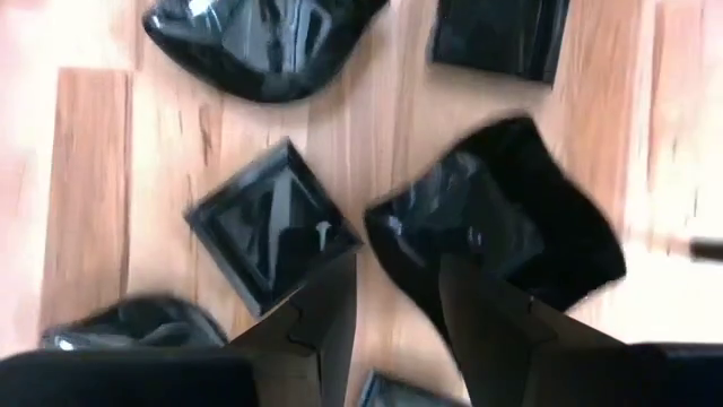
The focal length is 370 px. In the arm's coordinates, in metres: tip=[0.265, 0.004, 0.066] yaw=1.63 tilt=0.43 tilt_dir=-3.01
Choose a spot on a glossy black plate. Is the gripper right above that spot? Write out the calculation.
Glossy black plate: pixel (269, 225)
Going straight down, the gripper lands at: (394, 252)
Gap right in the image ≈ -0.061 m
Gap up in the image ≈ 0.013 m
Image right, in the arm's axes = (cos(yaw), sin(yaw)) = (cos(1.63), sin(1.63)) = (-0.059, 0.998)
Image up, in the arm's axes = (-sin(yaw), cos(yaw)) = (-0.998, -0.059)
Move = gap right · image right + gap up · image up = -0.061 · (-0.059, 0.998) + 0.013 · (-0.998, -0.059) = (-0.009, -0.062) m
New position = tip + move = (0.265, 0.004) + (-0.009, -0.062) = (0.256, -0.058) m
Length of the move = √((-0.009)² + (-0.062)²) = 0.063 m
Lined up (within 0.02 m)? 0.063 ≥ 0.02, so no
